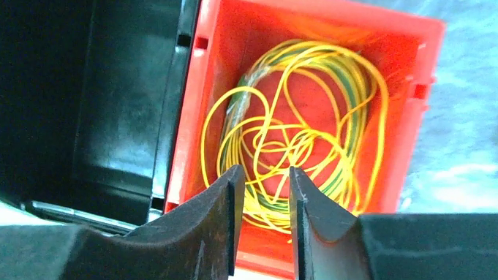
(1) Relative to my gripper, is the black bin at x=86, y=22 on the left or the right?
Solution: left
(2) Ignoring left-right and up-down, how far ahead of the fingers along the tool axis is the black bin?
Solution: 0.133 m
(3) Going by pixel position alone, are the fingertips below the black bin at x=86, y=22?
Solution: yes
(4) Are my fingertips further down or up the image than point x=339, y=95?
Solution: down
